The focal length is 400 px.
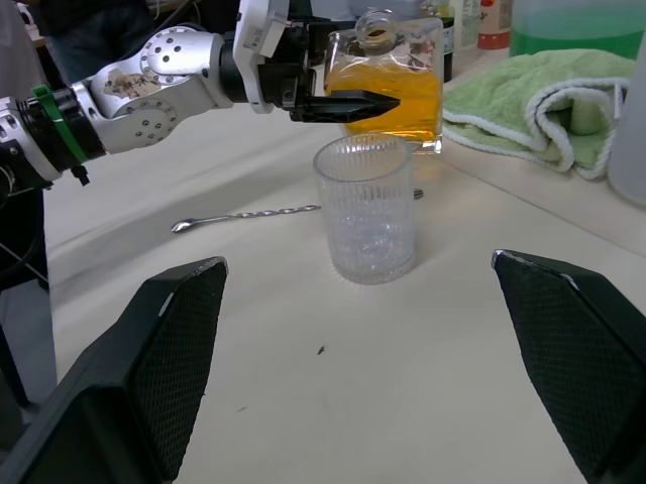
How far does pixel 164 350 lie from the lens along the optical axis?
0.066 metres

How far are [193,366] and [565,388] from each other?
7.2 centimetres

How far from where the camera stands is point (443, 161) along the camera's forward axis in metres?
0.420

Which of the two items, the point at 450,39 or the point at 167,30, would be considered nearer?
the point at 167,30

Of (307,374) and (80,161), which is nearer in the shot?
(307,374)

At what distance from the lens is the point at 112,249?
382 mm

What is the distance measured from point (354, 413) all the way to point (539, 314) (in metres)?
0.172

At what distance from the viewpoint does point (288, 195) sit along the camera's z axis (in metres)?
0.410

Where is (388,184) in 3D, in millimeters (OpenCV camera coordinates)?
(39, -34, 250)

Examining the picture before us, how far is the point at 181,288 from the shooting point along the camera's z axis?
0.072m

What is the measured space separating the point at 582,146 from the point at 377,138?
21.2cm

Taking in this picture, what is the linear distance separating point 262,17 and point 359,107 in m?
0.095

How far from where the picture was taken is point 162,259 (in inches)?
14.18

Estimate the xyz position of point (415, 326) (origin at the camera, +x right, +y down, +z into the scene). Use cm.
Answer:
(6.1, 6.0, 27.1)

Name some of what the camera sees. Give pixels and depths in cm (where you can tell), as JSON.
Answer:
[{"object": "glass", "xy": [368, 209]}, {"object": "square bottle", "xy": [389, 85], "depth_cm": 31.2}]

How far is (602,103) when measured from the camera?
334 mm

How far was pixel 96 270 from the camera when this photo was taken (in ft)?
1.186

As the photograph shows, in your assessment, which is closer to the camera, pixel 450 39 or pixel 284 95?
pixel 284 95
